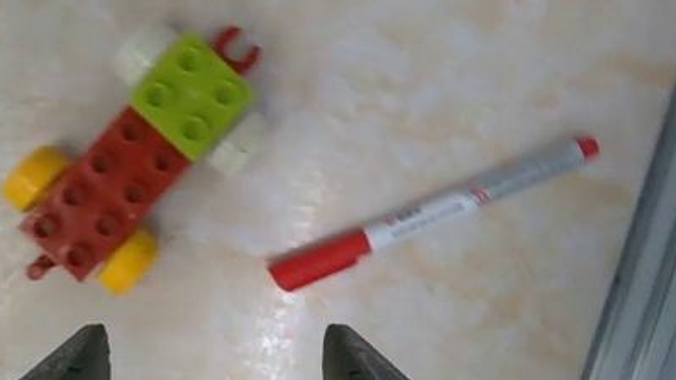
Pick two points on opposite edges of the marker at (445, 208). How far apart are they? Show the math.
Physical size: about 14.1 cm
Opposite edges: (276, 278), (597, 146)
Size in the image = sqrt((597 - 276)^2 + (278 - 146)^2) = 347 px
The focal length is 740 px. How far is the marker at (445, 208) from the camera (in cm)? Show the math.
Distance from the camera = focal length * physical size / size in the image = 740 * 14.1 / 347 = 30.1 cm
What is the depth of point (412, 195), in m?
0.302
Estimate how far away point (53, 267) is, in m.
0.288
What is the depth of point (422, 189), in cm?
30.1
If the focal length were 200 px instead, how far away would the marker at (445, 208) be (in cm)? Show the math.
Distance from the camera = focal length * physical size / size in the image = 200 * 14.1 / 347 = 8.1 cm
